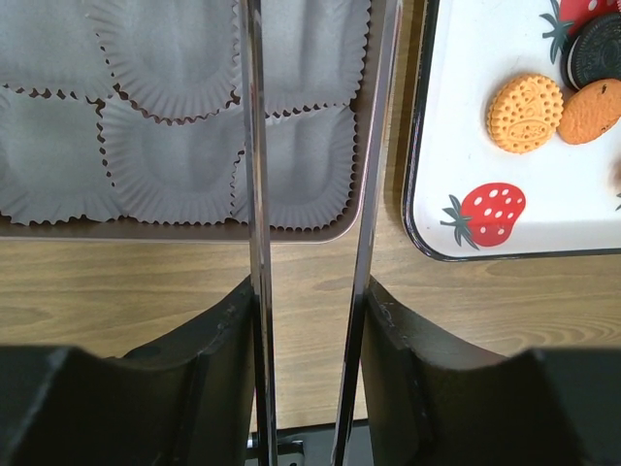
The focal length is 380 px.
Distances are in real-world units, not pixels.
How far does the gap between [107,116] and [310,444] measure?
295 mm

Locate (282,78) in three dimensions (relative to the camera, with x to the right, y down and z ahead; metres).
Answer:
(-0.017, -0.088, 0.210)

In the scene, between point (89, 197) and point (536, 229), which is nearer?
point (89, 197)

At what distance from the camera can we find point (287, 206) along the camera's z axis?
234 mm

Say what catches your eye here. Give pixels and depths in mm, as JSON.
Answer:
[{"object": "tin", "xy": [195, 232], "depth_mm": 199}]

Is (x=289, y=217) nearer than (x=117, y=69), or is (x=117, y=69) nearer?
(x=117, y=69)

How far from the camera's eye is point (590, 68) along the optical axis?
22.9cm

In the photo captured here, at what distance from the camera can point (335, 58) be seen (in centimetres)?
20.9

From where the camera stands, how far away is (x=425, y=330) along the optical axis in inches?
3.47

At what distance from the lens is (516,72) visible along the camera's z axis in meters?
0.233

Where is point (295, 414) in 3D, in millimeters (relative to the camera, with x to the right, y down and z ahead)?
(-15, 147, 311)

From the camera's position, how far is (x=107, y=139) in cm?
18.1

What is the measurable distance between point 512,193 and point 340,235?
151 mm

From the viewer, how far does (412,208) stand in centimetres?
24.1

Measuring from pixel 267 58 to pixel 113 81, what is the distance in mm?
79

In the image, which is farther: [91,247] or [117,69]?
[91,247]

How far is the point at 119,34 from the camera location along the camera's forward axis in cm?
16.4

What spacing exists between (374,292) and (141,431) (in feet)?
0.253
